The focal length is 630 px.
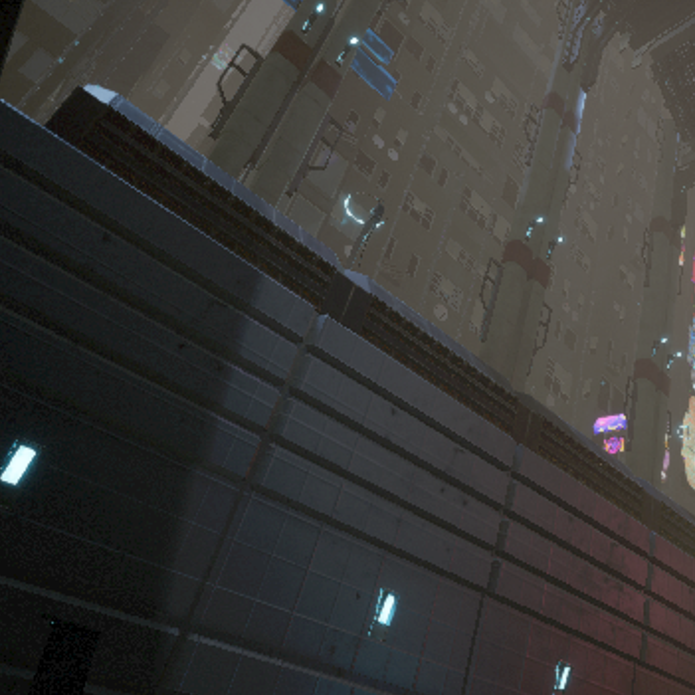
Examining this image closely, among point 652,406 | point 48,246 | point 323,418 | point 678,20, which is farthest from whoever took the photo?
point 678,20

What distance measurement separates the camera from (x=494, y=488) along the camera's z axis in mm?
14019

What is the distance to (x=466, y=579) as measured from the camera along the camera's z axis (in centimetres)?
1294

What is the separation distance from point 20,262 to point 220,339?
3.02 meters

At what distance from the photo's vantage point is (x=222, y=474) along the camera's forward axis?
10.8 meters

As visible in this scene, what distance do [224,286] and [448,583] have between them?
7433mm

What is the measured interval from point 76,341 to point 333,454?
15.1ft

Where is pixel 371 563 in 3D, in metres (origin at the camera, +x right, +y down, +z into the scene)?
(0.50, 4.13, 12.06)

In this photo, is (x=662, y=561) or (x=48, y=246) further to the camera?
(x=662, y=561)

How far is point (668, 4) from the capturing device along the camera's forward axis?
29.5m

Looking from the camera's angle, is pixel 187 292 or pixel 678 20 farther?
pixel 678 20

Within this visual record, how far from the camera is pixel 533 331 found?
75.7 ft

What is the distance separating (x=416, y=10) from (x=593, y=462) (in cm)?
2552

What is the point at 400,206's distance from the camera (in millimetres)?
29852

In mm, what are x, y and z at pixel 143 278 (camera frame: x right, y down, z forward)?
(-3170, -1089, 10838)

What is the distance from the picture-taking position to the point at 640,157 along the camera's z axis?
43.3 m

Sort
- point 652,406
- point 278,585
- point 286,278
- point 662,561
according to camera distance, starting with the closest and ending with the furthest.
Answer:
1. point 278,585
2. point 286,278
3. point 662,561
4. point 652,406

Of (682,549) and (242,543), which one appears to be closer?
(242,543)

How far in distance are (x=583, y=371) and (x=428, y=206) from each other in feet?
43.4

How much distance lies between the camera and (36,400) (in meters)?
9.77

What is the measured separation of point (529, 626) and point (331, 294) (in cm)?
874

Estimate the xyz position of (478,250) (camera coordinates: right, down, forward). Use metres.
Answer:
(7.13, -5.18, 33.49)

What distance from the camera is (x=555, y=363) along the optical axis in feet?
114
